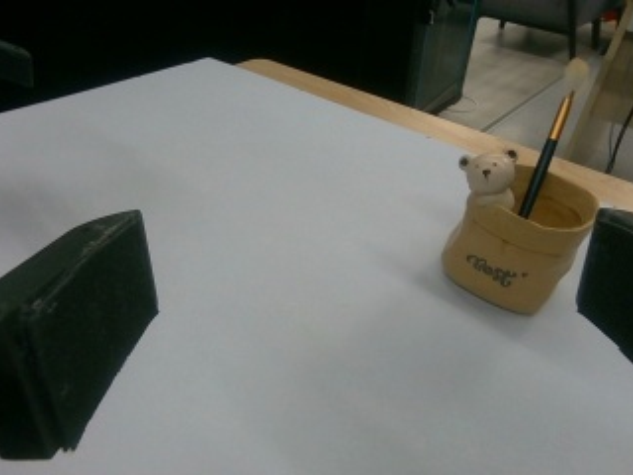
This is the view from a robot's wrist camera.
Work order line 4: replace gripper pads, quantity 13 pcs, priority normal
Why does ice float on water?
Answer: Ice floats because it is less dense than liquid water.
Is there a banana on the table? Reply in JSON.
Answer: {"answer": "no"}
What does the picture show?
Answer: A robot gripper's view of a white-topped table with a bear-decorated holder containing a brush.
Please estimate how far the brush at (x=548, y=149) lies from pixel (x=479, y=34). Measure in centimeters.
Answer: 374.2 centimeters
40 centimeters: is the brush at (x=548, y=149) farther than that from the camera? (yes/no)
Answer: No
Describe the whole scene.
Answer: A tan holder with a small bear figure on its rim stands on a white surface, with a dark-handled brush inside it. Two dark gripper fingers reach in from the left and right edges. Behind the table are a dark area, a pale floor and part of a grey seat.
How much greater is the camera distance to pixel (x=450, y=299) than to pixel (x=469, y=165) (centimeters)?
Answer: 4.1 centimeters
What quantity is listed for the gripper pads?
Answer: 13 pcs
